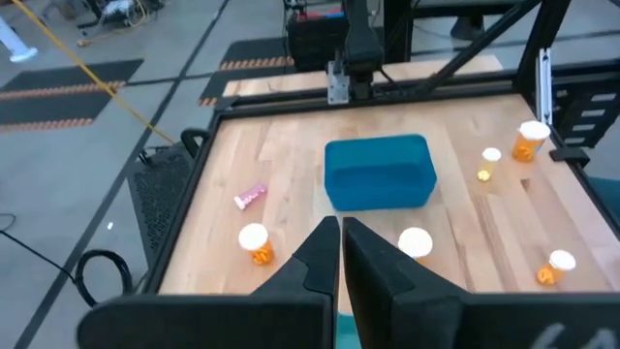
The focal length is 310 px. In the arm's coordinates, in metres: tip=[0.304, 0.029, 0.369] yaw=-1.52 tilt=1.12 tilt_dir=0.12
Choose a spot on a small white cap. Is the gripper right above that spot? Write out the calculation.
Small white cap: pixel (563, 262)
Spot straight below the gripper: below the image
Gap right in the image: about 0.267 m
Gap up in the image: about 0.135 m
Image right, in the arm's axes = (cos(yaw), sin(yaw)) = (cos(-1.52), sin(-1.52)) = (0.051, -0.999)
Image up, in the arm's axes = (-sin(yaw), cos(yaw)) = (0.999, 0.051)
Move = gap right * image right + gap up * image up = 0.267 * (0.051, -0.999) + 0.135 * (0.999, 0.051) = (0.148, -0.260) m
New position = tip + move = (0.304, 0.029) + (0.148, -0.260) = (0.452, -0.231) m
Length of the move = sqrt(0.148^2 + (-0.260)^2) = 0.299 m
Lined up (within 0.02 m)? 0.299 >= 0.02, so no
